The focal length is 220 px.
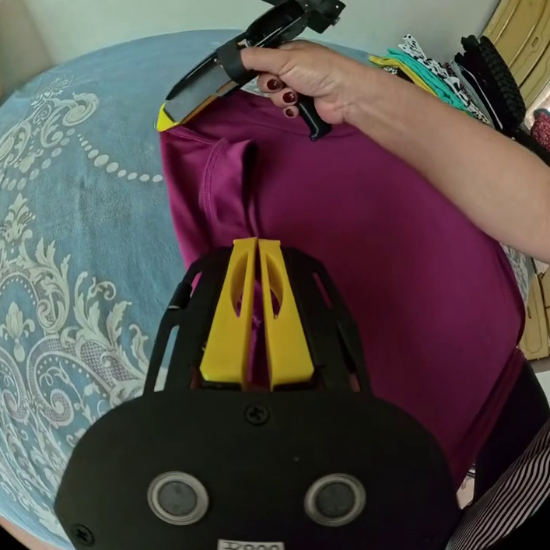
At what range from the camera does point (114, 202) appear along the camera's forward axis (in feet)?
0.55

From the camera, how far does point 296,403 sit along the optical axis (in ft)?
0.18

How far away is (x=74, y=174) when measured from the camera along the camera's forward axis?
160mm

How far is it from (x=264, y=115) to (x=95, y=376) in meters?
0.33

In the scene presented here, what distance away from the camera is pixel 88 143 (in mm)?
172

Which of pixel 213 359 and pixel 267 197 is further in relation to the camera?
pixel 267 197

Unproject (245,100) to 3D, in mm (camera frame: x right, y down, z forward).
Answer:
(-35, -227, 227)

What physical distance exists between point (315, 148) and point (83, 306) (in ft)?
0.97

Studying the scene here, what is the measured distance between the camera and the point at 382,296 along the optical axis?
0.678 ft

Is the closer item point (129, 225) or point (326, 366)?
point (326, 366)

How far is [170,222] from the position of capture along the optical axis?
177mm

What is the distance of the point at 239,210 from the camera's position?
18.6 cm

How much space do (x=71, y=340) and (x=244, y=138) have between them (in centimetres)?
26.7

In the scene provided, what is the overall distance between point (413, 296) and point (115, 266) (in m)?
0.29

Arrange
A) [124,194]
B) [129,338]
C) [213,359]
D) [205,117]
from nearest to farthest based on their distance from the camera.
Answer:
[213,359] < [129,338] < [124,194] < [205,117]

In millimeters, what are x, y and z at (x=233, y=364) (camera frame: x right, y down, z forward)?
(-13, 29, 67)

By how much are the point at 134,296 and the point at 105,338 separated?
0.04 m

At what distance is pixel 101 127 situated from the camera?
0.18 m

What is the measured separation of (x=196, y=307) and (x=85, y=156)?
0.26 m

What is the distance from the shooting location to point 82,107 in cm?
17.9

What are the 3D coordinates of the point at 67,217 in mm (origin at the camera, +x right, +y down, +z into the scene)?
(-206, -51, 150)

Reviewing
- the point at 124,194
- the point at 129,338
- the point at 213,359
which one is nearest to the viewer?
the point at 213,359

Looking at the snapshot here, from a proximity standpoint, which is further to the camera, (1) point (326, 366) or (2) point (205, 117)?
(2) point (205, 117)
